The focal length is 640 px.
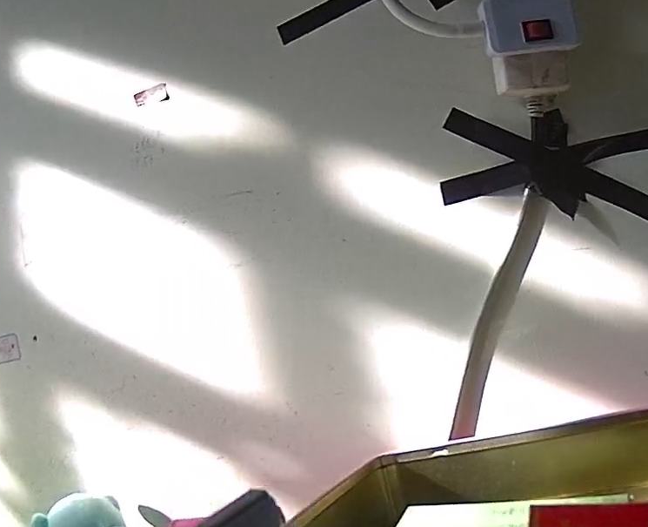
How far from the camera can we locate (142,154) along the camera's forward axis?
53.0 cm

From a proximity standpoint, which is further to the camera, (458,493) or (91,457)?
(91,457)

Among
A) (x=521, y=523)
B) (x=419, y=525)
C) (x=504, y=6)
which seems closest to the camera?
(x=521, y=523)

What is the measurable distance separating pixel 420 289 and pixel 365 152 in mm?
113

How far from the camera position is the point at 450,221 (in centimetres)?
48.0

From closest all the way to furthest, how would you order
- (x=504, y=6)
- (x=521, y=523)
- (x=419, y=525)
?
(x=521, y=523) < (x=419, y=525) < (x=504, y=6)

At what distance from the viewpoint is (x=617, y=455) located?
0.408m

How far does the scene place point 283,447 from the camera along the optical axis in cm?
50.5

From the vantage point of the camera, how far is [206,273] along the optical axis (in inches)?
20.38

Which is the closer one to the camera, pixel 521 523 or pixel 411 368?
pixel 521 523

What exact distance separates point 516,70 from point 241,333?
287mm

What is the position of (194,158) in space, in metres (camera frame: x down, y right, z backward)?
(-0.086, -0.108, -0.521)

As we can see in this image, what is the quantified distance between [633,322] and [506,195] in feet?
0.455

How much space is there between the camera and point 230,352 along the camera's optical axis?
514 millimetres

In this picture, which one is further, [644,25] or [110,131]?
[110,131]

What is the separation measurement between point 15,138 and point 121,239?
0.161m

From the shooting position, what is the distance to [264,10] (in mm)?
512

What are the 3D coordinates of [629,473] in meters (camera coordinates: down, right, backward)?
(0.148, 0.214, -0.405)

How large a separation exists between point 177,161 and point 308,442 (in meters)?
0.250

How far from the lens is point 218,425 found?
517 mm

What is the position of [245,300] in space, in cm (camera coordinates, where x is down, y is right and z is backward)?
(2.8, -6.2, -51.1)

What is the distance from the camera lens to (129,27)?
0.536m

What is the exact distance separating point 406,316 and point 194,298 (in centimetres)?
17.2
